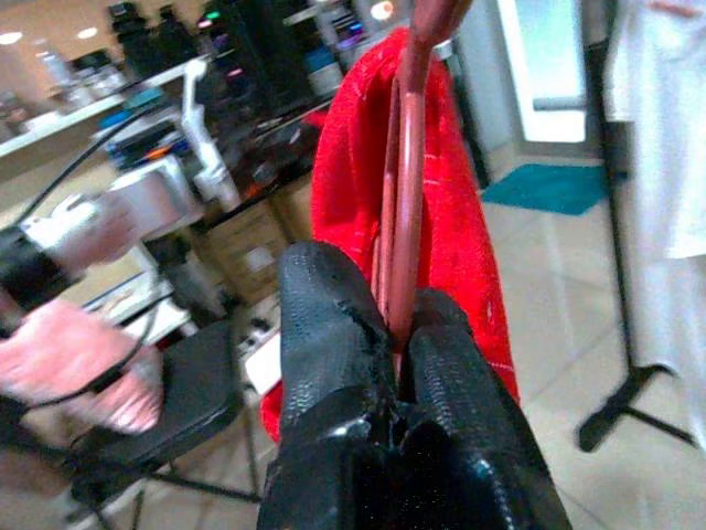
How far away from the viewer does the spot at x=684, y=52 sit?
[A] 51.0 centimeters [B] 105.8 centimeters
A
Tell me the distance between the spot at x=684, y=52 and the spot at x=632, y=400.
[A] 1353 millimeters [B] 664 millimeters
B
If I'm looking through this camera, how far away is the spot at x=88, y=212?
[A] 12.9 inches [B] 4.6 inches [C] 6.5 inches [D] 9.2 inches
A
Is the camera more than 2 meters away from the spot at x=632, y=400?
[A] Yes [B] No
B
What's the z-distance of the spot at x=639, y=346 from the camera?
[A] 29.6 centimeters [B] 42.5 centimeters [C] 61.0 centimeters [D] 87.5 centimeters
D
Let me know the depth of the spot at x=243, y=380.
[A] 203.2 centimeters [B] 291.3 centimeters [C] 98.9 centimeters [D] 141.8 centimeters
C
